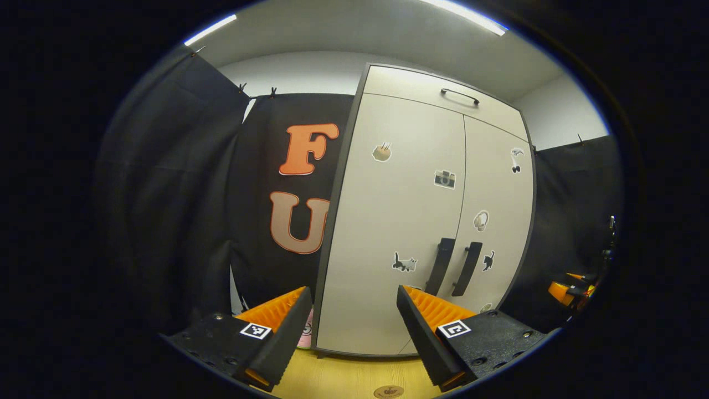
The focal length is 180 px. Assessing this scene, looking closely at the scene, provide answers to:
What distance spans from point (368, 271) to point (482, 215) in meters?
0.320

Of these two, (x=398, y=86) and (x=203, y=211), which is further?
(x=203, y=211)

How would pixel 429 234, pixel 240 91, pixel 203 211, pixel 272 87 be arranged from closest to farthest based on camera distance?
pixel 429 234, pixel 203 211, pixel 240 91, pixel 272 87

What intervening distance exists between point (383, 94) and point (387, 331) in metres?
0.733

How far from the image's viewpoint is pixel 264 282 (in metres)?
0.824

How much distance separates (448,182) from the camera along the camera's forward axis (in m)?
0.363

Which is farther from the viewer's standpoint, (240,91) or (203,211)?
(240,91)

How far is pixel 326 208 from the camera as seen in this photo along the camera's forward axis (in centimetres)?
83.3

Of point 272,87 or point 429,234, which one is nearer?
point 429,234

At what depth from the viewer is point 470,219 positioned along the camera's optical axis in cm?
35.7

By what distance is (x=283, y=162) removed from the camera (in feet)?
2.806

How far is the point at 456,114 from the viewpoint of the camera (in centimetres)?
37.5

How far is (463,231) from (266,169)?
922 millimetres

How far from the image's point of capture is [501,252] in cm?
35.3

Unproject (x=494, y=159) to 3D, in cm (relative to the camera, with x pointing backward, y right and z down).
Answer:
(-36.2, 39.0, -13.6)

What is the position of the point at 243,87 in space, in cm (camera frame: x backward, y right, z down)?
(-81.3, -78.1, -93.2)

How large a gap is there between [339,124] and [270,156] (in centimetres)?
43.0

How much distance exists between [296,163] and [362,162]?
59.6cm

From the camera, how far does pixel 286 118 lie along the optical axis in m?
0.893

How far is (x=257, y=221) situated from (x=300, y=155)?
457 mm

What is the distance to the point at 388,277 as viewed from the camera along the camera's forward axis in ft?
1.172

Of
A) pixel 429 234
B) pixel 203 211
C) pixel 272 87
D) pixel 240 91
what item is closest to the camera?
pixel 429 234

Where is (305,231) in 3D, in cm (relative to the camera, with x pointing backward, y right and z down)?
(-83.3, -23.5, 16.3)
